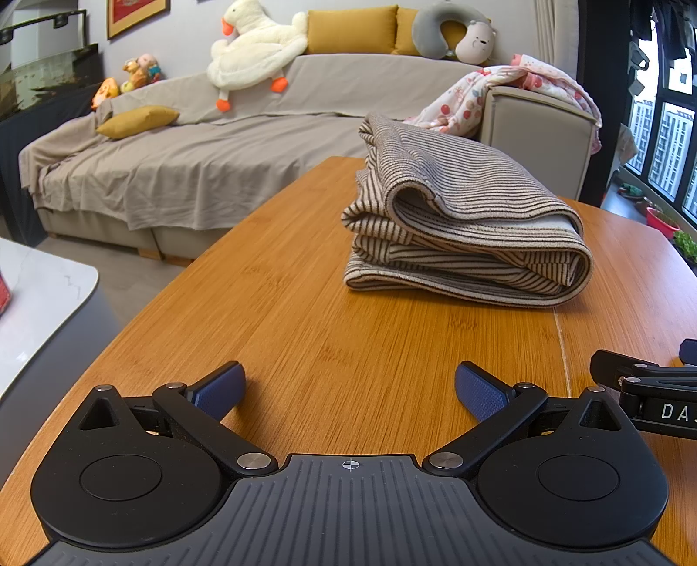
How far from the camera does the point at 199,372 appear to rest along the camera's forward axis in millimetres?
160

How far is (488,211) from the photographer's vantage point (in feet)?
0.585

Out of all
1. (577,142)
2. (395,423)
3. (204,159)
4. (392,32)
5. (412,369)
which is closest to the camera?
(395,423)

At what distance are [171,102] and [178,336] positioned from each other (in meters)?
1.786

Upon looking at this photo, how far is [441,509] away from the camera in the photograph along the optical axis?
4.7cm

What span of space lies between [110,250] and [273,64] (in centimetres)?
112.1

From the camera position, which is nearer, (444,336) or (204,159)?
(444,336)

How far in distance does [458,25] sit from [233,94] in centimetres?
103.0

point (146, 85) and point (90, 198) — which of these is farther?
point (146, 85)

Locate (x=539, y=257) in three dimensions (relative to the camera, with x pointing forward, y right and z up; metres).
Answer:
(0.179, 0.119, 0.020)

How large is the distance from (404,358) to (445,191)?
10.6 centimetres

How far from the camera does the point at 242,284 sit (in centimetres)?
22.0

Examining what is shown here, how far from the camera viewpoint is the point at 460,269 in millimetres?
197

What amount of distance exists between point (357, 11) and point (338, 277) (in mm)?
1465

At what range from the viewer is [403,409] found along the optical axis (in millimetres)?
145

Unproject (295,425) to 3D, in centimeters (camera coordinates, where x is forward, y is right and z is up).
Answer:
(13.8, -2.4, -6.2)

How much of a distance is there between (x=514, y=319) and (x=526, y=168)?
0.565 m

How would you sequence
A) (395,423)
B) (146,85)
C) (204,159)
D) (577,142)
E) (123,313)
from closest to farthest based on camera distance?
1. (395,423)
2. (577,142)
3. (204,159)
4. (123,313)
5. (146,85)

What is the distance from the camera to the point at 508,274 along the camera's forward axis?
7.51 inches

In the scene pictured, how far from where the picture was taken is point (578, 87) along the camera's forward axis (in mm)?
548

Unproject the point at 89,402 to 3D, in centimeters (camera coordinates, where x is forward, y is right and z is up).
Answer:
(7.0, -7.7, -3.4)

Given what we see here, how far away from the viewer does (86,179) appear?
0.982 meters

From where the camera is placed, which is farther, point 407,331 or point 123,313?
point 123,313
